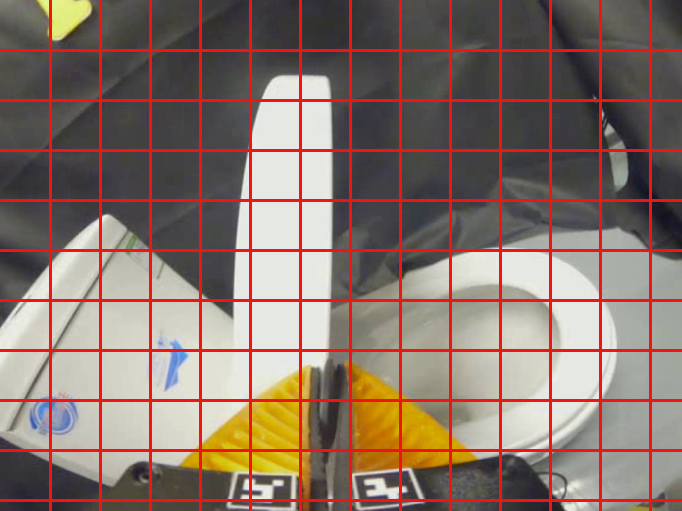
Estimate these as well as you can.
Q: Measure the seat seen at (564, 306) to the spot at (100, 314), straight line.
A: 524mm.
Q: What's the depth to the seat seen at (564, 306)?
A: 385mm.
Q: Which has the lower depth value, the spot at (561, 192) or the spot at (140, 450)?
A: The spot at (140, 450).
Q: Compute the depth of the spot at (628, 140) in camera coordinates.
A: 734mm.
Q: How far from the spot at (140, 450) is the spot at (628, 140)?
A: 1192mm.
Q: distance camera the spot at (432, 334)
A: 516mm.
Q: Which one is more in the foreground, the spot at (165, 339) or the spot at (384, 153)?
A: The spot at (165, 339).
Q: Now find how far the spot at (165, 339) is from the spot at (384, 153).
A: 787mm.
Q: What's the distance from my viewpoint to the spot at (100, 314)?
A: 353mm.
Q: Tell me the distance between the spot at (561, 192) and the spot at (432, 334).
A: 821mm.
